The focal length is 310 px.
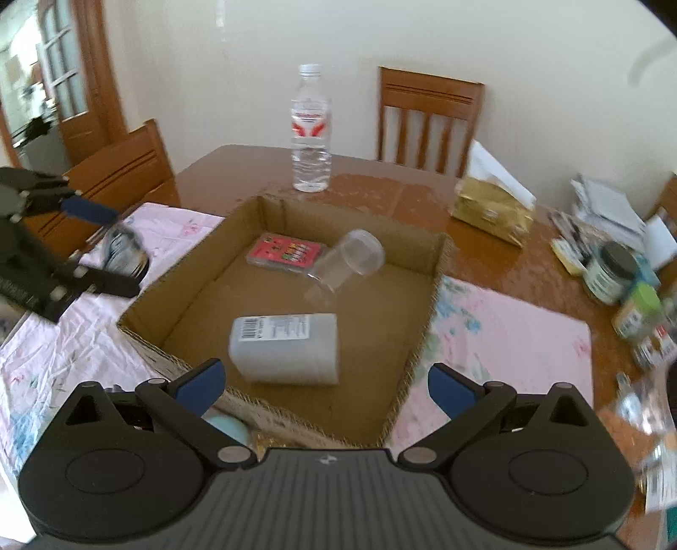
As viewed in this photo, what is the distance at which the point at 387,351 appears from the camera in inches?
11.79

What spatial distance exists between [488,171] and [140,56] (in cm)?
191.9

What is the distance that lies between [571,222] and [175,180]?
2.688ft

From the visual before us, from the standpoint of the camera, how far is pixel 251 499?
0.141ft

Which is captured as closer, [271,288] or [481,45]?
[271,288]

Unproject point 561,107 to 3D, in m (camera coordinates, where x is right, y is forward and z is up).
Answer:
(0.859, 0.766, 0.671)

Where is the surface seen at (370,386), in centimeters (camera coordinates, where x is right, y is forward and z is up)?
(3.9, 27.4, -8.7)

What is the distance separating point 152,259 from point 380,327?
0.342 m

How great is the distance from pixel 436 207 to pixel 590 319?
0.307 meters

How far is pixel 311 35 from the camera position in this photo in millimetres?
943

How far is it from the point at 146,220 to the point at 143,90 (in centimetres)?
157.8

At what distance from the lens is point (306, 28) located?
926mm

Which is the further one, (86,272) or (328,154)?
(328,154)

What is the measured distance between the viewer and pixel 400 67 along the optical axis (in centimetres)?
93.8

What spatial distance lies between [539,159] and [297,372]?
125.6 centimetres

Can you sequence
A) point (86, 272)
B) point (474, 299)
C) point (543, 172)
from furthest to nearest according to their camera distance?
point (543, 172) > point (474, 299) > point (86, 272)

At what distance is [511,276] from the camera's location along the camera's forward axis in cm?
38.4

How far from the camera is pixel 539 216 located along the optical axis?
48.9 centimetres

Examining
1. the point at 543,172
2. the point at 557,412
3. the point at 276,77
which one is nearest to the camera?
the point at 557,412

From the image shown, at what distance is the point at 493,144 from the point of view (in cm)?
100.5

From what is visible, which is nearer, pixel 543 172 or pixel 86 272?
pixel 86 272

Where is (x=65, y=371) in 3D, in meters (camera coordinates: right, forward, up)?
(-0.327, 0.281, -0.101)

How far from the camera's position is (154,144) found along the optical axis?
573mm
